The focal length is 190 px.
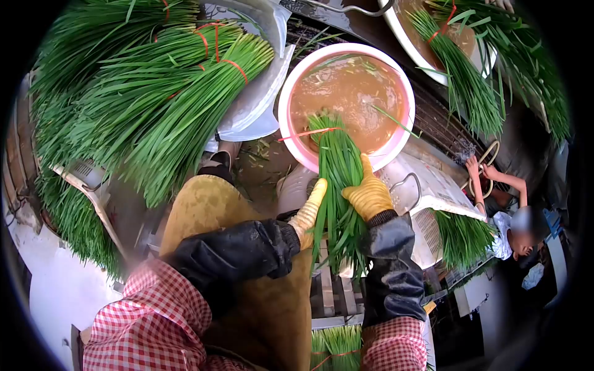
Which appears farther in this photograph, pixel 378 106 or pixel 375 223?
pixel 378 106

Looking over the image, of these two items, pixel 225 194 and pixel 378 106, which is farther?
pixel 378 106

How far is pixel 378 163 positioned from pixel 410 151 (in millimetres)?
358

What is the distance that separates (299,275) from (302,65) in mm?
499

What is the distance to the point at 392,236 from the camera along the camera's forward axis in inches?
10.32

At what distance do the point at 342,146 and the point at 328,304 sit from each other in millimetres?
639

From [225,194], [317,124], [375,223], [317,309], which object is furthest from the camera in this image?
[317,309]

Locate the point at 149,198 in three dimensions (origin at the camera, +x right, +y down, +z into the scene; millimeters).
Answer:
(-346, 27, 366)

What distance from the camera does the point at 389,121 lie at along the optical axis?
0.49 m

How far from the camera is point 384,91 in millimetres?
445

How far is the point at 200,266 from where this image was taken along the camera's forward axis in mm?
215

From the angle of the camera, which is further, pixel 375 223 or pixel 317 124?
pixel 317 124

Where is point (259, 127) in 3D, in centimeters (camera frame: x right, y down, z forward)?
(-7.5, -13.8, 41.7)

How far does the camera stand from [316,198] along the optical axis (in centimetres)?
33.6

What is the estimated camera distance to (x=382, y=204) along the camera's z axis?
299 mm

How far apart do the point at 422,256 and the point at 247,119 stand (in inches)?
45.38

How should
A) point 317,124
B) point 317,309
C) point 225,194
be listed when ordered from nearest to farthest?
point 225,194 → point 317,124 → point 317,309

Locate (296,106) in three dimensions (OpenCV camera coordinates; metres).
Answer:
(0.012, -0.216, 0.474)

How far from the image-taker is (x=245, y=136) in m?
0.42

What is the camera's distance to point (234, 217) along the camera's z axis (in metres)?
0.39

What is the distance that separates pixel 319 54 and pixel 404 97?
0.27 m

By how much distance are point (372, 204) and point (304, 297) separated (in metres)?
0.28

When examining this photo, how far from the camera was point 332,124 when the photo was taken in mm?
463
